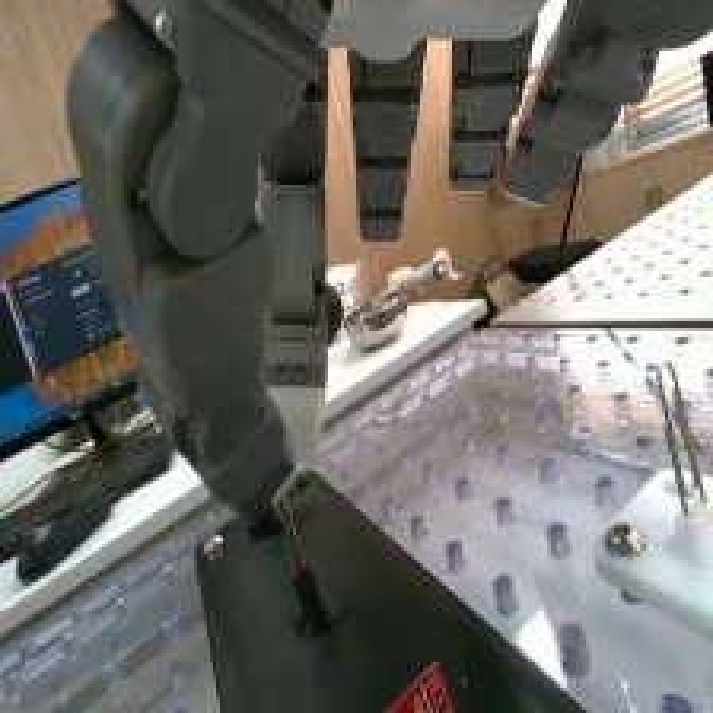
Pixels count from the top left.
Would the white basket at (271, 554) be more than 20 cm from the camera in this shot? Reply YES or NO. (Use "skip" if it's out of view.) skip
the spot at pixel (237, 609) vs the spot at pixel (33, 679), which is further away The spot at pixel (33, 679)
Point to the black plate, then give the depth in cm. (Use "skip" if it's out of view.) (399, 612), 13.3 cm
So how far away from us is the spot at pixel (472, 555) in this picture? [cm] Roughly 15.3 cm
